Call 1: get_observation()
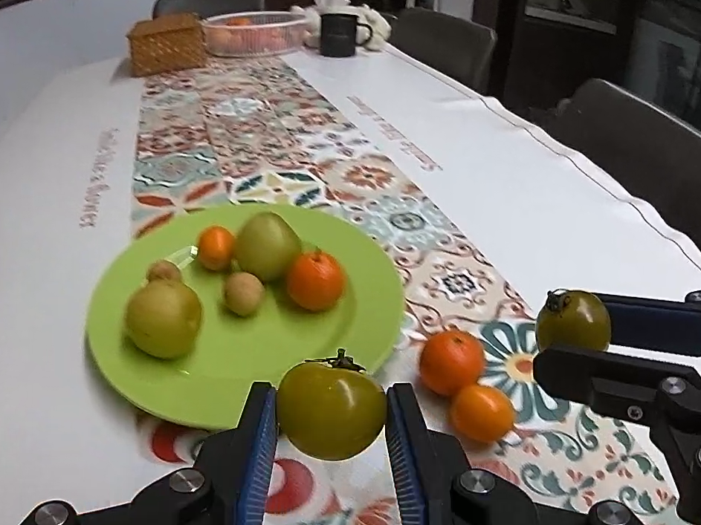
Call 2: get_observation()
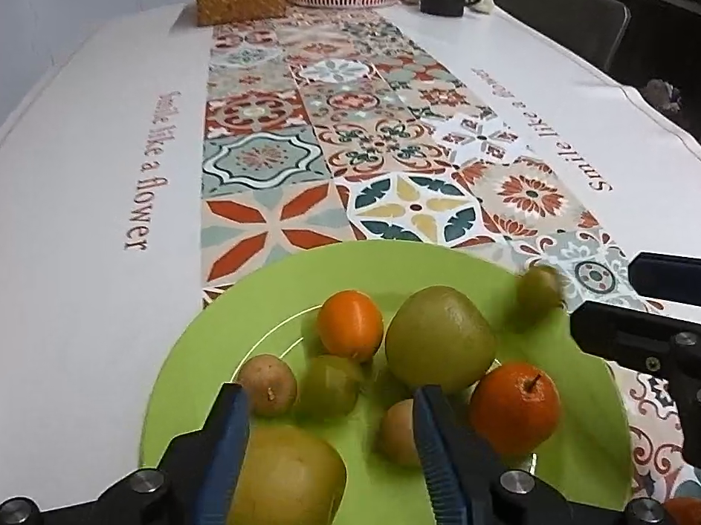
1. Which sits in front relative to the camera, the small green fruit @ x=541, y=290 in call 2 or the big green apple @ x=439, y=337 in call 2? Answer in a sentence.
It looks like the big green apple is nearer.
